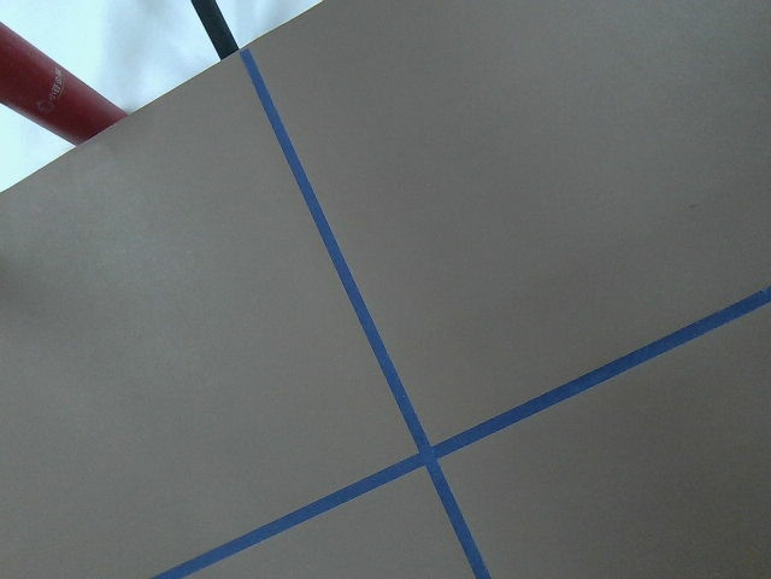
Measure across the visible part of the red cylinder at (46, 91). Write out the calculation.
Real size ≈ 6.1 cm
Edge pixels: (28, 117), (63, 68)
Size in pixels = sqrt((63 - 28)^2 + (117 - 68)^2) = 60 px
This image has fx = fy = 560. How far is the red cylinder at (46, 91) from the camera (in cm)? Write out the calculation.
Distance = focal length * real size / size in pixels = 560 * 6.1 / 60 = 56.9 cm
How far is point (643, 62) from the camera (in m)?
0.439
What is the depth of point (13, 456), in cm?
49.7
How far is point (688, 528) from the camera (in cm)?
38.1
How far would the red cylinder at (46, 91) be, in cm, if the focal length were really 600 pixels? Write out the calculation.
Distance = focal length * real size / size in pixels = 600 * 6.1 / 60 = 61.0 cm
